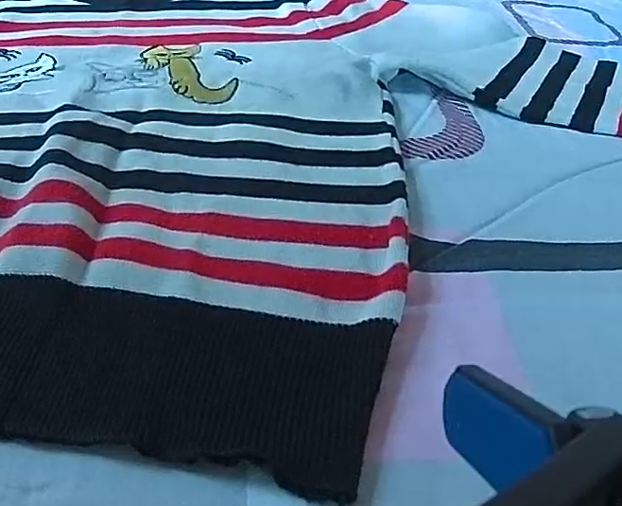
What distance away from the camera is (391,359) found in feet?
0.998

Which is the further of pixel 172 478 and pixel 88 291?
pixel 88 291

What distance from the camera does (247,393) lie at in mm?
278

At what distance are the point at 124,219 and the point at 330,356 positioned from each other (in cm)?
13.6

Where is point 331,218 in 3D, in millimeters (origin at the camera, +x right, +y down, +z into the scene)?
(11, -18, 372)

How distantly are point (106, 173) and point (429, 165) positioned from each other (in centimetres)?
19.5

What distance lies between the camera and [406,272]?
1.109 ft

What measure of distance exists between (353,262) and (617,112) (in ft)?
0.959

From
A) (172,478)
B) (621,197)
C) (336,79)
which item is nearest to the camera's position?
(172,478)

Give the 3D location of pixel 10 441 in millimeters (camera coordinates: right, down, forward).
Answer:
(-116, 76, 252)

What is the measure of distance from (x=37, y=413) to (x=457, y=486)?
0.545 feet

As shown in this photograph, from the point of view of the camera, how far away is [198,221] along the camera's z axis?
1.192 feet

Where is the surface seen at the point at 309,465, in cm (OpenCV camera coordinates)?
(0.1, 7.8, 25.2)

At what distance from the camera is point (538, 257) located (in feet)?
1.210

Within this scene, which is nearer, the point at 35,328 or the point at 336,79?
the point at 35,328

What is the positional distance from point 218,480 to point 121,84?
32.2 cm

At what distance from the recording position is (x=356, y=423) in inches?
10.55

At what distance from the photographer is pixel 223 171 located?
0.398 m

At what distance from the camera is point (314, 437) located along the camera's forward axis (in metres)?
0.261

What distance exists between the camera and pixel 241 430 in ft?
0.860

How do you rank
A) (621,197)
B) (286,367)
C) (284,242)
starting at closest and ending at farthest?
(286,367), (284,242), (621,197)

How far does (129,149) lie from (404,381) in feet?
0.722

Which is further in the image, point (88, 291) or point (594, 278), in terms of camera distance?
point (594, 278)
